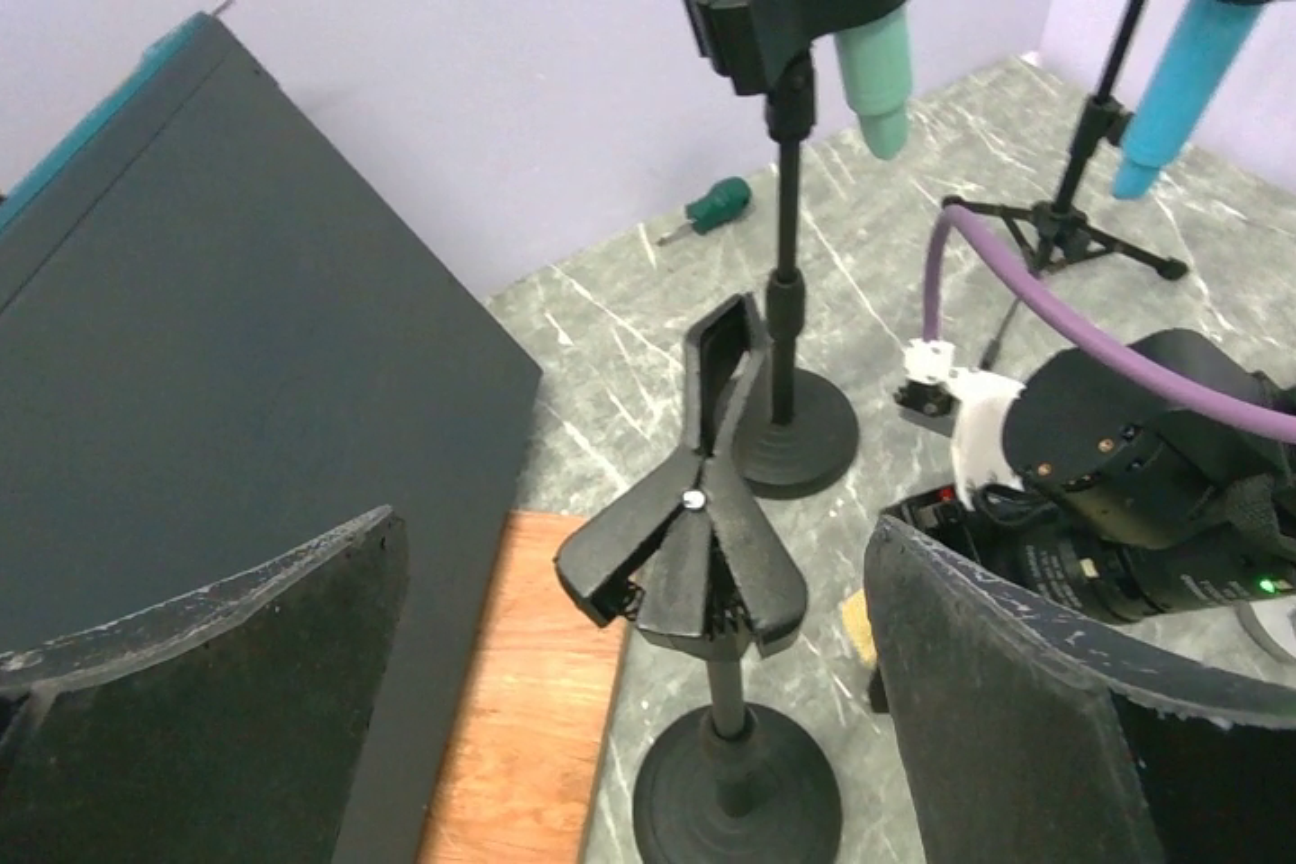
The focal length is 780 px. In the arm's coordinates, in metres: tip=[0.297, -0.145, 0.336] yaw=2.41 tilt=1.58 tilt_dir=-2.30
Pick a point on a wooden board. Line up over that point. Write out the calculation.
Wooden board: at (524, 751)
Where the gripper would land: (641, 554)
Error right in the picture ≈ -0.100 m
Error up in the picture ≈ 0.058 m, ignoring height (the point only appears below the landing spot because of the viewpoint)
Picture right, in the arm's axes = (cos(yaw), sin(yaw)) = (cos(2.41), sin(2.41)) = (-0.744, 0.668)
Picture up, in the arm's axes = (-sin(yaw), cos(yaw)) = (-0.668, -0.744)
Move = error right · picture right + error up · picture up = -0.100 · (-0.744, 0.668) + 0.058 · (-0.668, -0.744) = (0.036, -0.110) m
Goal = tip + move = (0.297, -0.145) + (0.036, -0.110) = (0.333, -0.255) m
Distance to move = √(0.036² + (-0.110)²) = 0.116 m
Already lined up (within 0.02 m)? 0.116 ≥ 0.02, so no
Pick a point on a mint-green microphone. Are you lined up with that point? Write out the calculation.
Mint-green microphone: at (873, 45)
Where the gripper would land: (641, 554)
Error right in the picture ≈ 0.090 m
Error up in the picture ≈ 0.265 m
Picture right, in the arm's axes = (cos(yaw), sin(yaw)) = (cos(2.41), sin(2.41)) = (-0.744, 0.668)
Picture up, in the arm's axes = (-sin(yaw), cos(yaw)) = (-0.668, -0.744)
Move = error right · picture right + error up · picture up = 0.090 · (-0.744, 0.668) + 0.265 · (-0.668, -0.744) = (-0.244, -0.137) m
Goal = tip + move = (0.297, -0.145) + (-0.244, -0.137) = (0.053, -0.282) m
Distance to move = √((-0.244)² + (-0.137)²) = 0.280 m
Lined up (within 0.02 m)? 0.280 ≥ 0.02, so no
